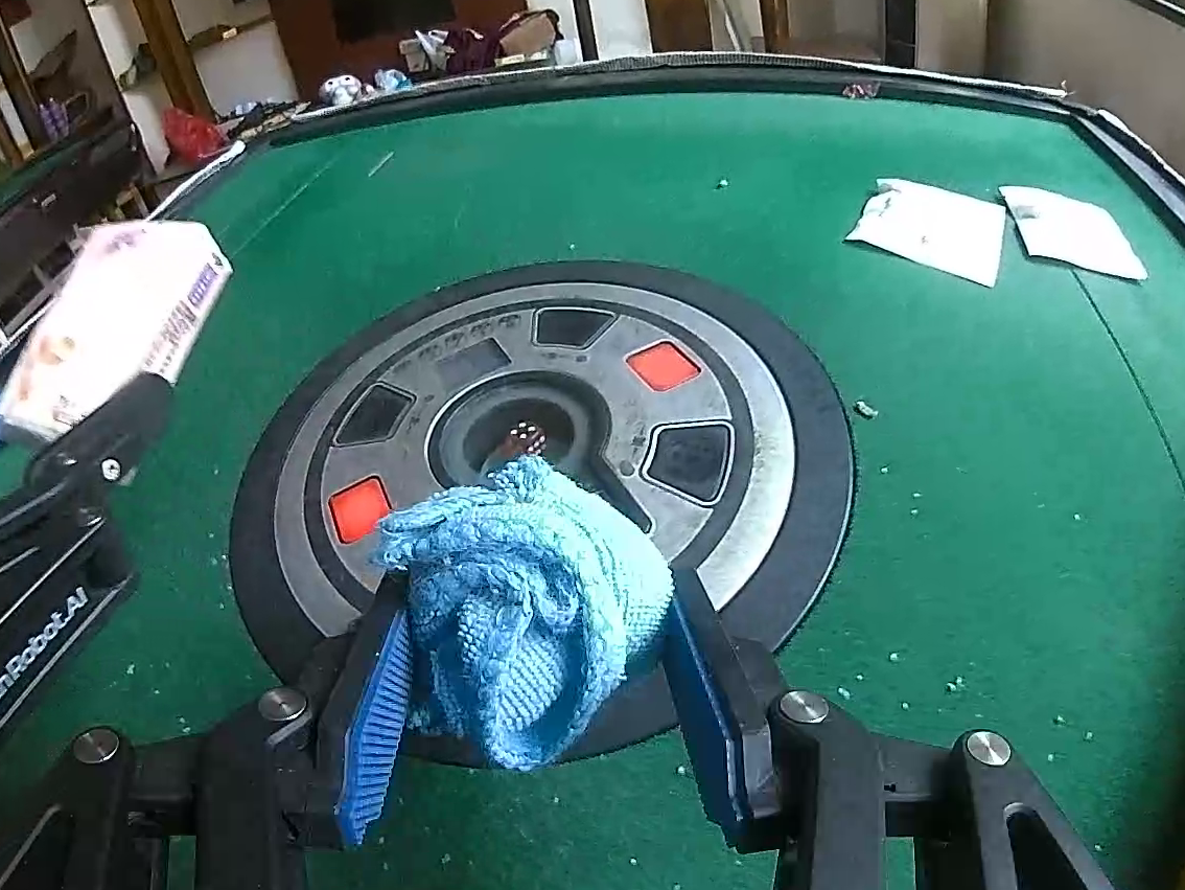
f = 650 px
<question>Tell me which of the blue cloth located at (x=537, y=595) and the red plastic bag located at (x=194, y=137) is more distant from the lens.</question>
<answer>The red plastic bag</answer>
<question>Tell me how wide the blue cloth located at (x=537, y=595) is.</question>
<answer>Approx. 0.04 m</answer>
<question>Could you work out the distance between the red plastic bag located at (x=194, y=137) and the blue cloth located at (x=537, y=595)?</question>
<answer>Approx. 3.06 m</answer>
